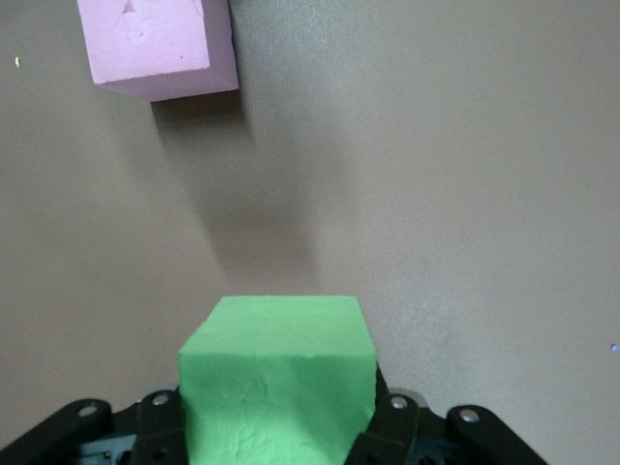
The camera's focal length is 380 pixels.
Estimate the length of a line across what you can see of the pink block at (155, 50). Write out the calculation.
Real size ≈ 7.6 cm
Edges: (87, 50), (232, 50)
Size in the image = 232 - 87 = 145 px
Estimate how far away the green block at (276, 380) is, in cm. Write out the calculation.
Real size ≈ 5.7 cm
Edges: (180, 380), (375, 380)
Size in the image = 375 - 180 = 195 px
Depth = focal length × real size / size in the image = 380 × 5.7 / 195 = 11.1 cm
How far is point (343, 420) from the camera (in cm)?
10.7
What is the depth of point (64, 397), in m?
0.29
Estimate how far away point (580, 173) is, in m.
0.23
